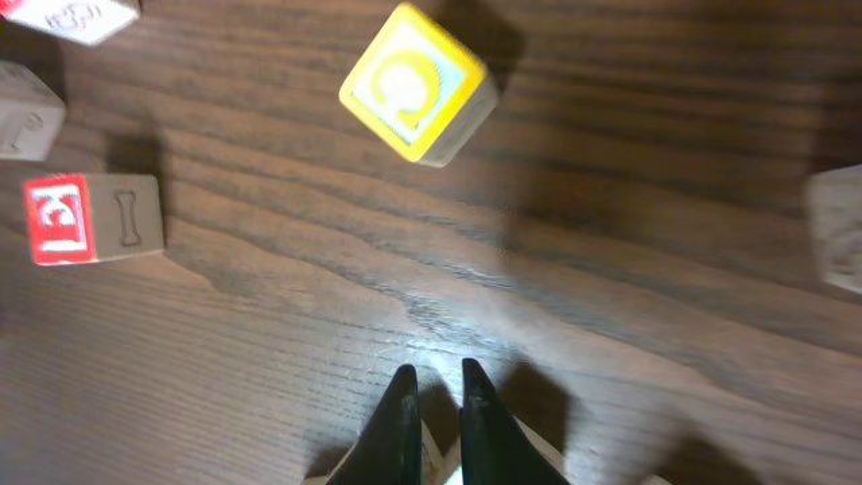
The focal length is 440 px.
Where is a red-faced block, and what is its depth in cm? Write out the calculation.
Pixel: (94, 213)
Opposite edges: (89, 174), (98, 260)
Apparent span = √((98 - 89)² + (260 - 174)²) = 86 px
Physical span ≈ 2.9 cm
Distance = focal length × physical span / apparent span = 440 × 2.9 / 86 = 14.8 cm
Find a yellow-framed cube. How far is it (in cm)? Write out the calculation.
Pixel: (418, 88)
Opposite edges: (380, 136), (458, 41)
Apparent span = √((458 - 380)² + (136 - 41)²) = 123 px
Physical span ≈ 3.0 cm
Distance = focal length × physical span / apparent span = 440 × 3.0 / 123 = 10.7 cm
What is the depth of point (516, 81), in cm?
13.3
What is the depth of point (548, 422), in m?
0.141
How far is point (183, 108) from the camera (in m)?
0.167
